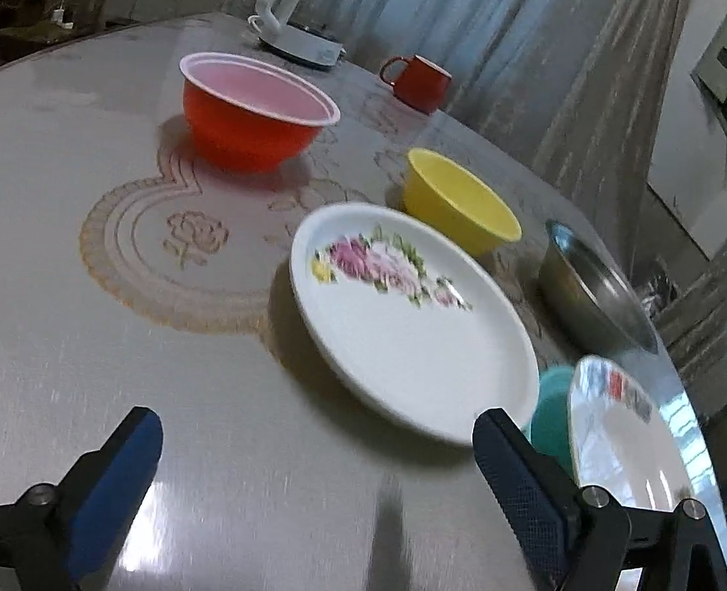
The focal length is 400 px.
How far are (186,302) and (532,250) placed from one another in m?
0.402

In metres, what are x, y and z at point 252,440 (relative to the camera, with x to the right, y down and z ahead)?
(-0.039, 0.053, 0.134)

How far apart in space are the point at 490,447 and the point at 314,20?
1879 millimetres

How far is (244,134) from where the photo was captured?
0.216m

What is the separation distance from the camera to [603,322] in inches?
11.50

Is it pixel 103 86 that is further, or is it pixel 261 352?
pixel 103 86

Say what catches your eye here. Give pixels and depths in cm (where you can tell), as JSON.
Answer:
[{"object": "white kettle", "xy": [307, 10]}, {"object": "steel bowl", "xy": [593, 297]}, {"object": "teal plate", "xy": [551, 420]}, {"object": "yellow bowl", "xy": [457, 202]}, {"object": "red mug", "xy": [418, 82], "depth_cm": 62.6}, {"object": "red bowl", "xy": [255, 121], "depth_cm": 20.8}]

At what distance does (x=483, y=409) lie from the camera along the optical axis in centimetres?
19.6

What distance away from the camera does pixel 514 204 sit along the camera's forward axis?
21.41 inches

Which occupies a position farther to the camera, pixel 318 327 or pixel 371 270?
pixel 371 270

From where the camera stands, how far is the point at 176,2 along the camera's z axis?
1.408 meters

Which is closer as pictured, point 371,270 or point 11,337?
point 11,337

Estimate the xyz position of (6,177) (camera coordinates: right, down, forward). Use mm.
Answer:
(-186, -64, 141)

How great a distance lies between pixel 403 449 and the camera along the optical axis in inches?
6.50

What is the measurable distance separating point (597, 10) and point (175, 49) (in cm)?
188.6

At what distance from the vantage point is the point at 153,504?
0.100 meters

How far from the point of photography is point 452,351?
223 mm

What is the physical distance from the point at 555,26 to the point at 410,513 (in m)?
1.984
